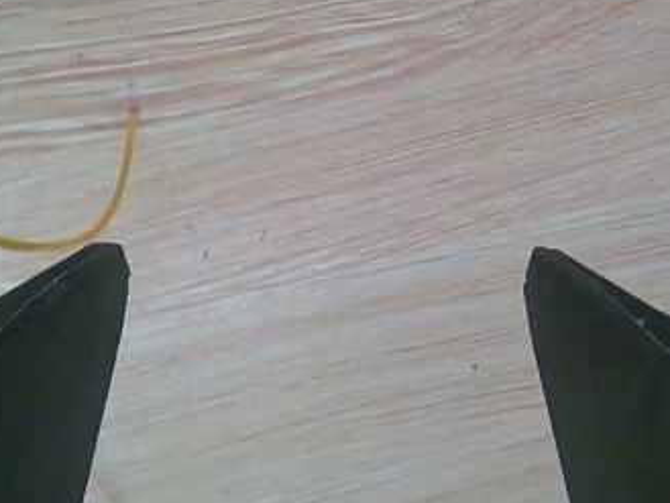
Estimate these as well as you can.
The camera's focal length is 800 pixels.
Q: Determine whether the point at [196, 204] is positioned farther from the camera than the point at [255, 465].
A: no
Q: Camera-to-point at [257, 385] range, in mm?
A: 247 mm
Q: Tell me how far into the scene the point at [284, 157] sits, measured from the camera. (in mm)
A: 217 mm
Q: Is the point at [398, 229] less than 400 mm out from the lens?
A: yes
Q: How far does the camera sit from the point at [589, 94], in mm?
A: 238 mm
